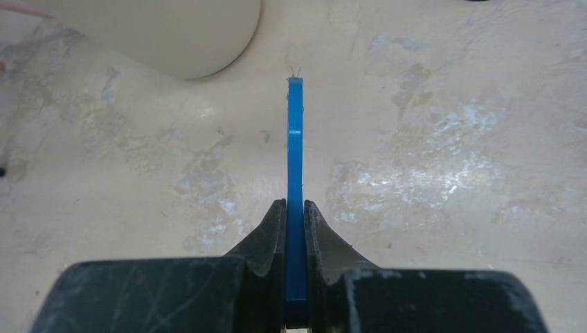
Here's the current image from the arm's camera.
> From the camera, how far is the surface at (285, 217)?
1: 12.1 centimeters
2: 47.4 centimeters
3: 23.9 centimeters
1: 12.1 centimeters
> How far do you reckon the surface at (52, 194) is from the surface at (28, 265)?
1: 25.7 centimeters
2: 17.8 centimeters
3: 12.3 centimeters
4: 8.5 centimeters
3: 12.3 centimeters
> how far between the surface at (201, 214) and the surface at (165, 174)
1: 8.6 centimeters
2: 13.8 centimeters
1: 8.6 centimeters
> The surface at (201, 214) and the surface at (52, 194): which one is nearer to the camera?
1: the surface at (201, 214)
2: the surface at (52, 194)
1: the surface at (201, 214)
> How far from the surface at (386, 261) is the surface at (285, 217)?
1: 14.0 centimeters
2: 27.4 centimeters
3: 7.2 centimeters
2: 27.4 centimeters
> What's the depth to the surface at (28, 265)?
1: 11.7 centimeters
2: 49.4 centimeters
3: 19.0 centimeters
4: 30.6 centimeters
2: 49.4 centimeters
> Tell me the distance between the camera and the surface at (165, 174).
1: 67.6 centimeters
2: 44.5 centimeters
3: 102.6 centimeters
2: 44.5 centimeters
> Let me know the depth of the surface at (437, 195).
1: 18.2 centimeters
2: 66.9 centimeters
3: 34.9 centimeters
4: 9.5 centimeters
3: 34.9 centimeters
